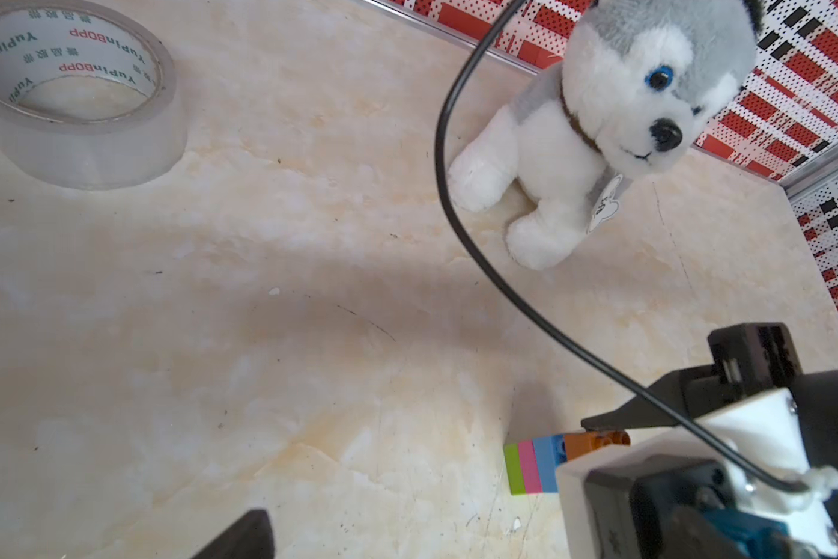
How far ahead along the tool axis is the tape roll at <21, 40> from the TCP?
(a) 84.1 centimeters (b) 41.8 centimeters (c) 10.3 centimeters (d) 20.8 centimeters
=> d
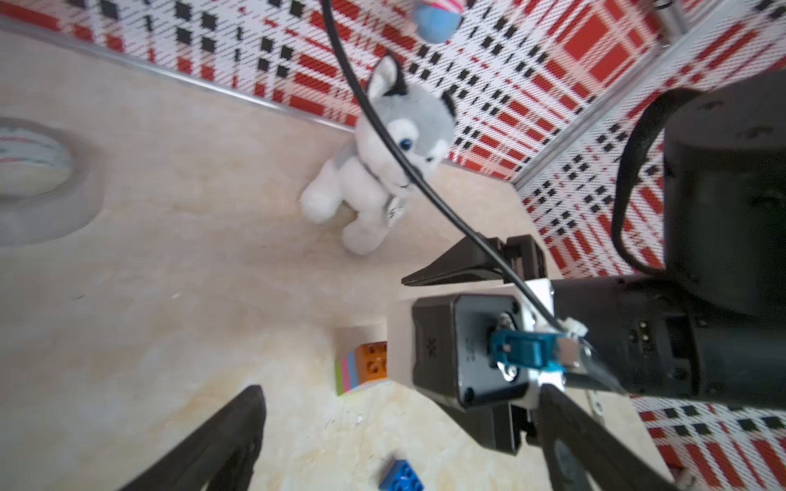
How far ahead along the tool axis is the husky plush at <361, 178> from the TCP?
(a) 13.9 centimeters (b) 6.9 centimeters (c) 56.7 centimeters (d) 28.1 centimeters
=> d
